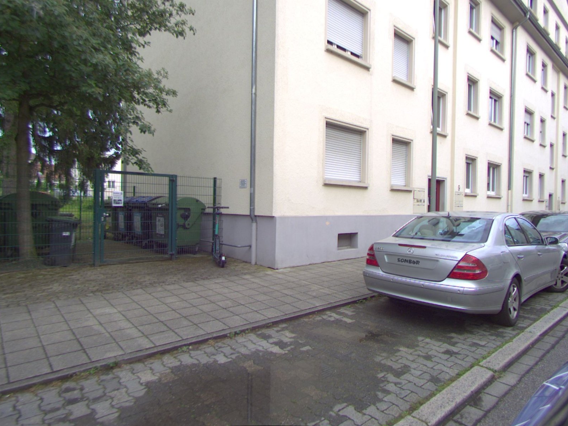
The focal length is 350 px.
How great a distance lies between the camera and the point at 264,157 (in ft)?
24.9

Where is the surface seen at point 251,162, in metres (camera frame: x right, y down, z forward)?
(-0.74, -1.08, 7.84)

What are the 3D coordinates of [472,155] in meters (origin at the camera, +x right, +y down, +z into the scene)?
(7.51, -2.22, 14.34)

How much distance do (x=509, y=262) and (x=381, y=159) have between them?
580 cm

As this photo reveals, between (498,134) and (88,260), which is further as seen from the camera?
(498,134)

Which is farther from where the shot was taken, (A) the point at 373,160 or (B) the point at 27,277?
(A) the point at 373,160

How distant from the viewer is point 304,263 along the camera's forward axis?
7.92 metres

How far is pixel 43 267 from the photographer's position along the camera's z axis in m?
6.38

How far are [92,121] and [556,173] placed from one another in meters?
26.5

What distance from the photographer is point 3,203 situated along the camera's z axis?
717 centimetres

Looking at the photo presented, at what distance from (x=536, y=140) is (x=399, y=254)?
63.8ft

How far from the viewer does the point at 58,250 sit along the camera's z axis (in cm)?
656

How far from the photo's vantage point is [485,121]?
1507cm

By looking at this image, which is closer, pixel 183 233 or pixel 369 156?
pixel 183 233

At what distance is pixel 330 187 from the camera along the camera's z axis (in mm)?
8610

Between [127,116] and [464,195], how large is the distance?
12.5 metres

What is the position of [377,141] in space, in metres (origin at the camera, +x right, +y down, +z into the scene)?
(2.59, -1.93, 9.89)

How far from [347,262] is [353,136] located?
3266mm

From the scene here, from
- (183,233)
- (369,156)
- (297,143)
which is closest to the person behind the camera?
(297,143)

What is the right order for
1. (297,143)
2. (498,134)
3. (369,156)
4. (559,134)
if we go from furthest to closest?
(559,134), (498,134), (369,156), (297,143)

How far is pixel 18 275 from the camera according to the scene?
19.1 ft

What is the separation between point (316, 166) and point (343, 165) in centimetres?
120

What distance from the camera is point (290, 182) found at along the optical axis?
771 cm
